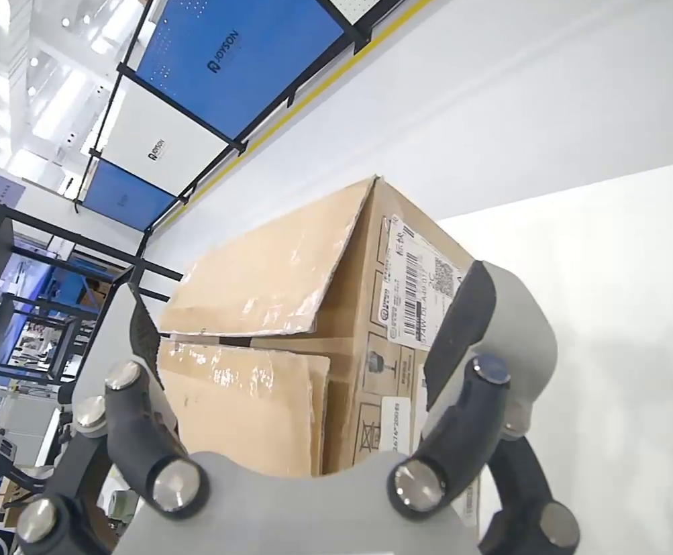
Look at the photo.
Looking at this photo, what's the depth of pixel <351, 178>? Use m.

About 1.590 metres.

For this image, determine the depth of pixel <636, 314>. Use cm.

About 22.5 centimetres.

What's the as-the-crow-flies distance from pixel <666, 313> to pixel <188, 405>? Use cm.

About 35.8 centimetres.

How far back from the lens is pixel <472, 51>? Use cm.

About 127.8 centimetres.

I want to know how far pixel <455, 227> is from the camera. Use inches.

About 13.5 inches.

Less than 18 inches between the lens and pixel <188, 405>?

Yep.

